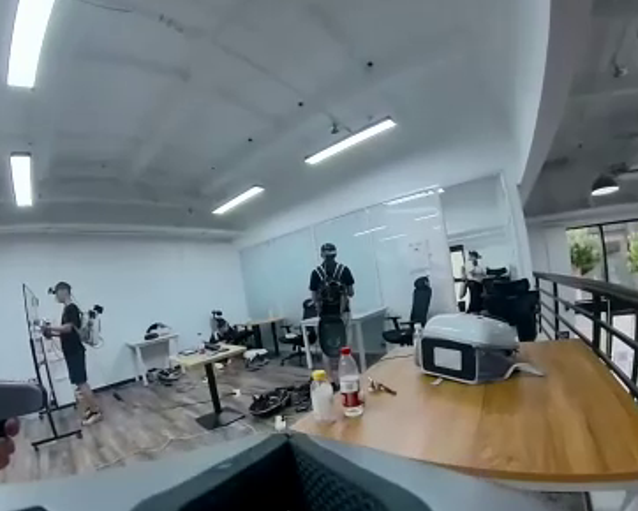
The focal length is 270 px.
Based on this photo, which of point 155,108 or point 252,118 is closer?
point 155,108

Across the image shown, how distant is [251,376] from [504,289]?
3501mm

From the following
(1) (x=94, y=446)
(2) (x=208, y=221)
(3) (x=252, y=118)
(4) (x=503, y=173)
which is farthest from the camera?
(2) (x=208, y=221)

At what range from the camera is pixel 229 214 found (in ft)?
19.750

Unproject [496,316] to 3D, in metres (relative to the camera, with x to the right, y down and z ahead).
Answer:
(1.774, 0.544, 2.374)

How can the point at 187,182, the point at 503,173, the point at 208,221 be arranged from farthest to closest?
the point at 208,221 → the point at 187,182 → the point at 503,173

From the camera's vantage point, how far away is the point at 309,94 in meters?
3.417

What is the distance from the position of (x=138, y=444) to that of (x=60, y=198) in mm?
3732

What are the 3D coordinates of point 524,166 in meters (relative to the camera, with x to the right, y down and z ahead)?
(2.261, -1.052, 2.602)

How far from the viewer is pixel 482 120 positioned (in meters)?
3.297

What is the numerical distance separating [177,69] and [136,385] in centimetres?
469.2

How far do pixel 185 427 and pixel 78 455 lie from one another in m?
1.114

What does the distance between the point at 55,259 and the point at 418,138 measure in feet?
19.876

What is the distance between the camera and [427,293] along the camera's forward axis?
10.829 feet

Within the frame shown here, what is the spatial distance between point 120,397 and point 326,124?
5125 millimetres

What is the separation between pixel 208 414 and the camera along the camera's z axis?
2345mm

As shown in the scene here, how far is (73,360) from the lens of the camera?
229.7 centimetres

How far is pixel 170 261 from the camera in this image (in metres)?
4.890

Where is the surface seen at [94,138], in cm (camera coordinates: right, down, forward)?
(-302.2, -176.5, 291.1)

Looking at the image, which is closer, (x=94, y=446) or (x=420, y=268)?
(x=94, y=446)

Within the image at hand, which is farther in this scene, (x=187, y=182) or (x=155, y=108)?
(x=187, y=182)

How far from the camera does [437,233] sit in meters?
3.702

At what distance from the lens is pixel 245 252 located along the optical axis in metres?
5.990
